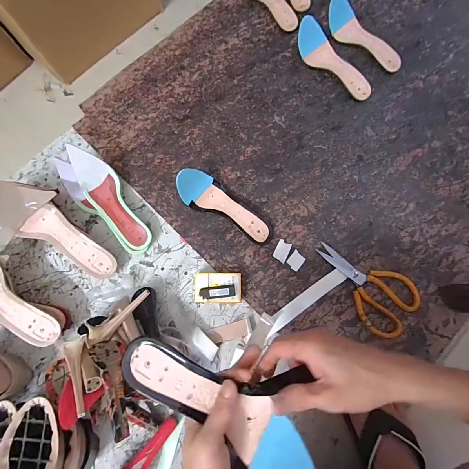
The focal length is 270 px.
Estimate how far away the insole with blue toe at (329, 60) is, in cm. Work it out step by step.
Opposite edges: (300, 22), (366, 99)
True span parallel to the image plane ≈ 23.2 cm
Apparent span = √((366 - 300)² + (99 - 22)²) = 101 px
Depth = focal length · true span / apparent span = 270 · 23.2 / 101 = 62.0 cm
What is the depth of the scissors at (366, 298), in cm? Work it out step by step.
Opposite edges: (316, 249), (410, 312)
True span parallel to the image plane ≈ 22.3 cm
Apparent span = √((410 - 316)² + (312 - 249)²) = 113 px
Depth = focal length · true span / apparent span = 270 · 22.3 / 113 = 53.3 cm
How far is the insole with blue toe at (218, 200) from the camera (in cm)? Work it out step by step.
Opposite edges: (175, 179), (268, 229)
True span parallel to the image plane ≈ 21.1 cm
Apparent span = √((268 - 175)² + (229 - 179)²) = 106 px
Depth = focal length · true span / apparent span = 270 · 21.1 / 106 = 53.7 cm
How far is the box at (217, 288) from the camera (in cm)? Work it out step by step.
Opposite edges: (193, 288), (241, 288)
True span parallel to the image plane ≈ 9.2 cm
Apparent span = 241 - 193 = 48 px
Depth = focal length · true span / apparent span = 270 · 9.2 / 48 = 51.8 cm
